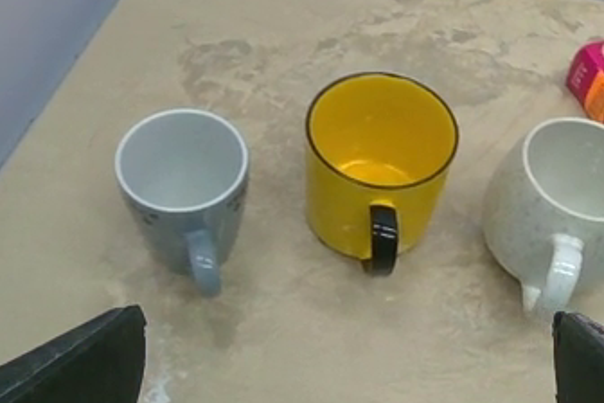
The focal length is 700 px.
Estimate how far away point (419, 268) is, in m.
0.453
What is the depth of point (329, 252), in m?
0.451
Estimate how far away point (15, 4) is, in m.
0.481
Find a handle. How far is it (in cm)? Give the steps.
Location: (540, 301)
Edges: (538, 314), (569, 236)
Apparent span = √((569 - 538)² + (314 - 236)²) = 84 px
Real span ≈ 4.6 cm
Distance = focal length · real span / apparent span = 700 · 4.6 / 84 = 38.3 cm
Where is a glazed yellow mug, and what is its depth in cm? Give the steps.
Location: (380, 130)
Edges: (335, 248), (404, 76)
Apparent span = √((404 - 335)² + (248 - 76)²) = 185 px
Real span ≈ 11.3 cm
Distance = focal length · real span / apparent span = 700 · 11.3 / 185 = 42.8 cm
